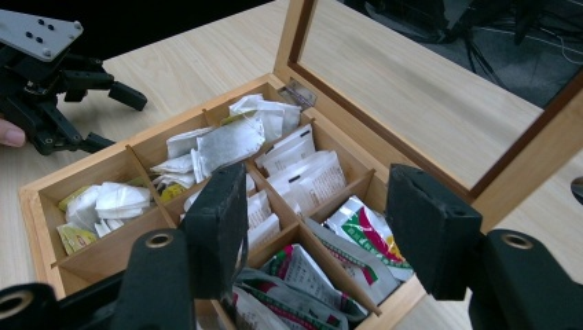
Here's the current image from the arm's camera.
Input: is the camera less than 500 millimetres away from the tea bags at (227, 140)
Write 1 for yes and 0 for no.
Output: 1
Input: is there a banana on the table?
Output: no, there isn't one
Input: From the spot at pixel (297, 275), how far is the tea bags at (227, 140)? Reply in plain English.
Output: The distance from the spot at pixel (297, 275) to the tea bags at (227, 140) is 111 millimetres.
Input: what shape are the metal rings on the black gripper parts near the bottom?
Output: they're round.
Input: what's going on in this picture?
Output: black gripper fingers are held over an open wooden box with compartments full of small packets, sitting on a light wood table, with another black gripper at the left.
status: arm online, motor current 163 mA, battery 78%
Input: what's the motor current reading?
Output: 163 mA
